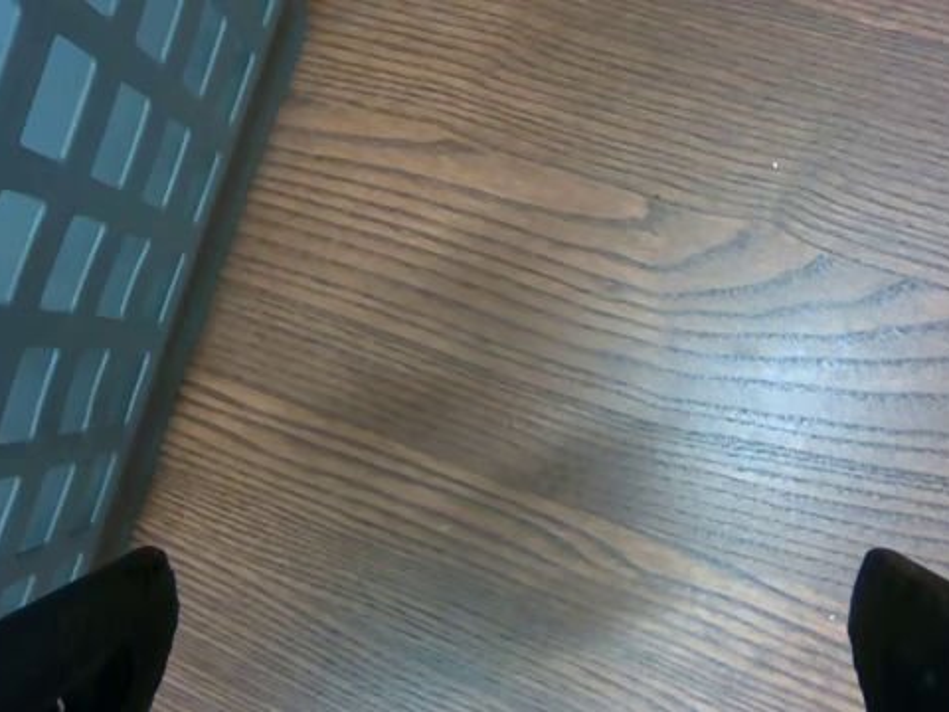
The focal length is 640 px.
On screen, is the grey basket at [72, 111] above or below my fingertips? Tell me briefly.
The grey basket at [72, 111] appears above the fingertips in the 2D image.

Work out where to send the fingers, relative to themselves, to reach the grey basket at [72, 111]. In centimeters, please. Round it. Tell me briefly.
Approximately 10 cm to the left, 6 cm up and 9 cm forward.

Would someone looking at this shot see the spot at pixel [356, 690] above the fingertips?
No.

